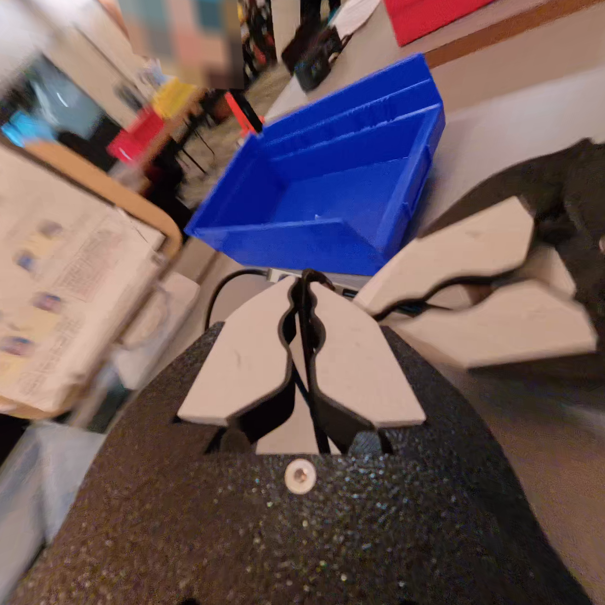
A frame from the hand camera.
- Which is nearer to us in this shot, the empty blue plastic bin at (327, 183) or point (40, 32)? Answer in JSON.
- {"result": "empty blue plastic bin at (327, 183)"}
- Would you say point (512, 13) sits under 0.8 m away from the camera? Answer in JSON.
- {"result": true}
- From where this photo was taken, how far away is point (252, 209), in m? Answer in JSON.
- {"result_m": 0.442}
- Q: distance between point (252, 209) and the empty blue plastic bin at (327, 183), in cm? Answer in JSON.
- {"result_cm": 13.5}
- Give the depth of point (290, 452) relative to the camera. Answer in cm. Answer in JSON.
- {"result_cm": 24.1}
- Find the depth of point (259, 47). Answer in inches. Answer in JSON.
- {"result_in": 168.7}
